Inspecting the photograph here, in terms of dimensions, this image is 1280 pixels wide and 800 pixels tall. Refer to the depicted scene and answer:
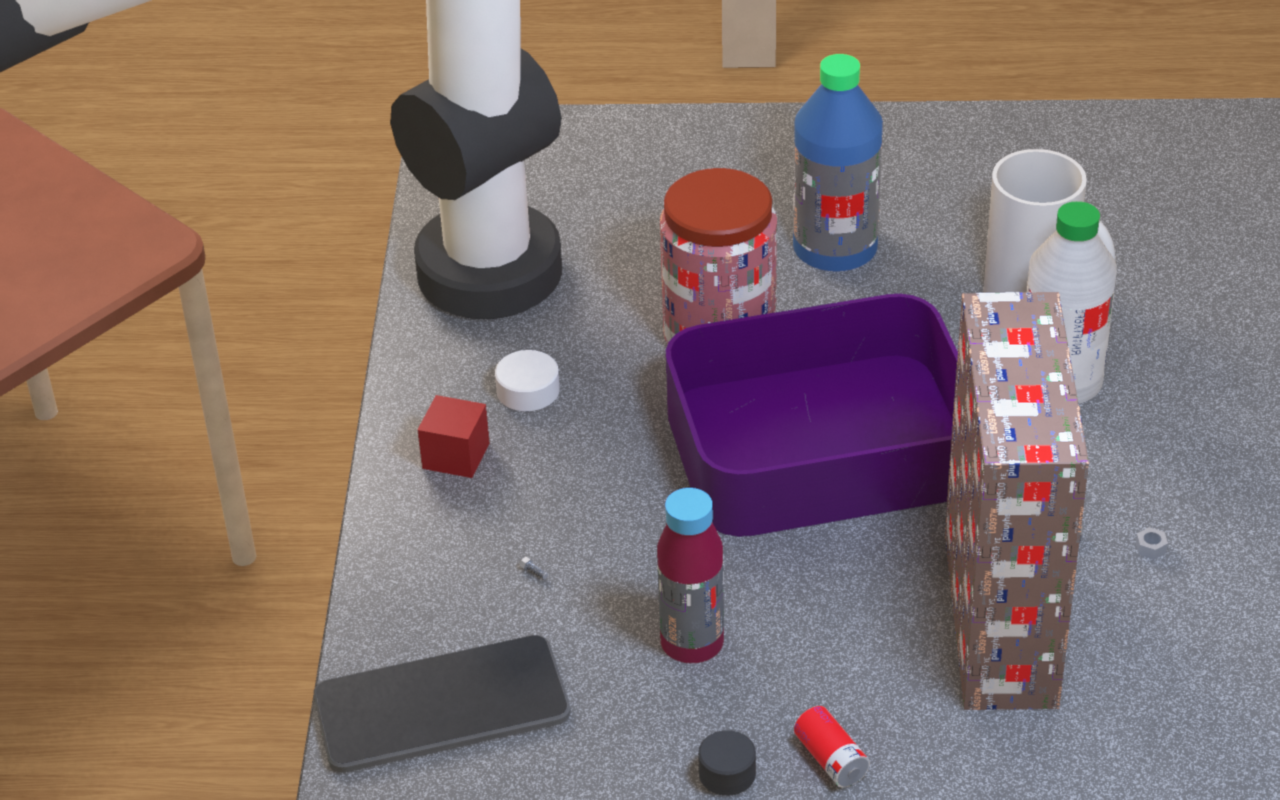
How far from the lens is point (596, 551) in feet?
5.814

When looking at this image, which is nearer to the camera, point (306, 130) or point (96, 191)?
point (96, 191)

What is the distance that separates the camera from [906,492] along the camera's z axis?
1783 mm

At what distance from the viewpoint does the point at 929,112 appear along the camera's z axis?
2150 millimetres

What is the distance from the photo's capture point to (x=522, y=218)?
6.393ft

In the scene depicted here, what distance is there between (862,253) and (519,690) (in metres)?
0.514

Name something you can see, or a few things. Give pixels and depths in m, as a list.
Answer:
- cylinder (527, 380): 1.877 m
- battery (831, 746): 1.602 m

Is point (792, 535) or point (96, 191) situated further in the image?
point (96, 191)

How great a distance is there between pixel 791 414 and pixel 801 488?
0.121 m

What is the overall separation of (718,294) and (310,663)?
1.108 meters

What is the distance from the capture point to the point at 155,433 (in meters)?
3.102

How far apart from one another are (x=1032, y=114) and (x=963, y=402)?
1.923ft

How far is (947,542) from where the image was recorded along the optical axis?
1.752 meters

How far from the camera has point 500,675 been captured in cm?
167.7

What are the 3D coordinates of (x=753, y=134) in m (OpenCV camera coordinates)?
(0.096, -0.225, 2.134)

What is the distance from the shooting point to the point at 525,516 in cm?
180.0

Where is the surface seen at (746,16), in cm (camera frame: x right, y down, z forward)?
(15.1, -54.5, 358.3)
